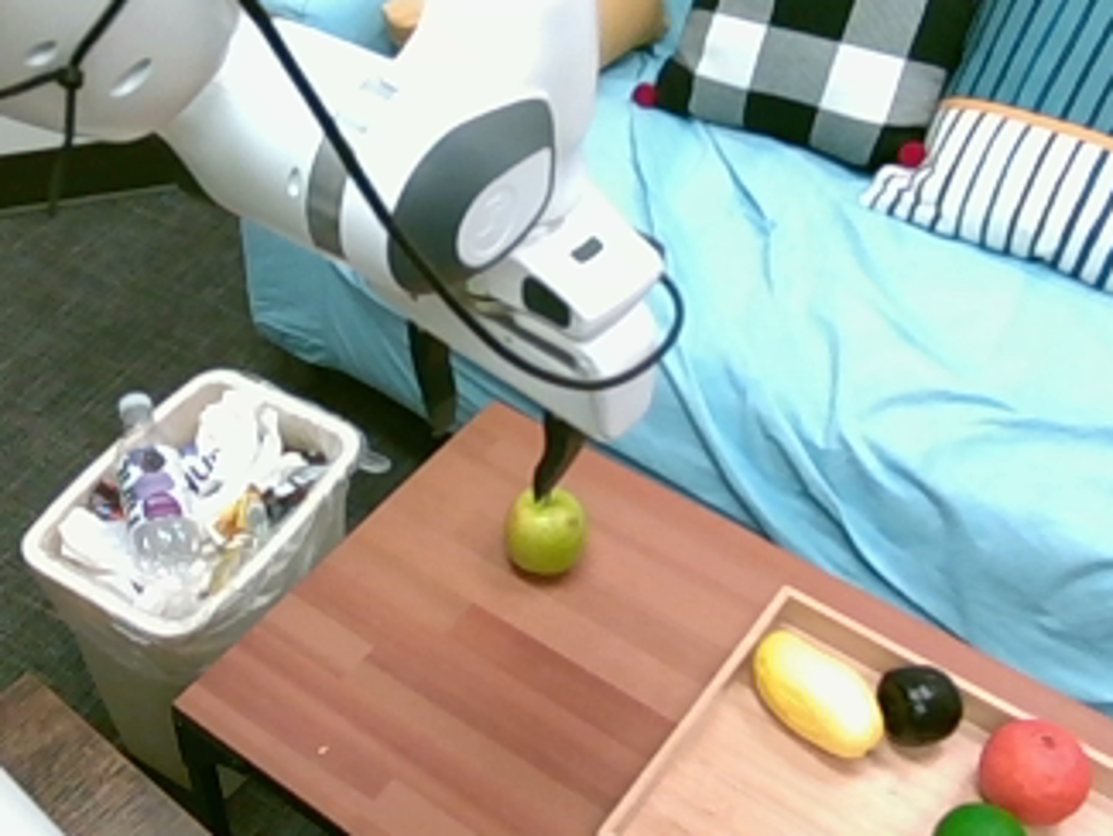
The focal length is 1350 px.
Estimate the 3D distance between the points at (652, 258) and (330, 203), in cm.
19.2
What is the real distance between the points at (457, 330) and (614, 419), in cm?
11.8
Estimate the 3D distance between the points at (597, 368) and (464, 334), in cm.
11.0
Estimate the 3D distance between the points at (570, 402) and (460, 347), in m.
0.118
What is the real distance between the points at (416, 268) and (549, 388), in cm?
18.3
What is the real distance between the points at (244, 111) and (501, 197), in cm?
12.4
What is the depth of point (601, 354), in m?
0.698
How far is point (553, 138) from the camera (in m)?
0.614
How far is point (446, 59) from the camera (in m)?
0.589
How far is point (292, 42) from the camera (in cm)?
62.1
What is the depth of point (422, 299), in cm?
80.4
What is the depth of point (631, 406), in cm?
73.3
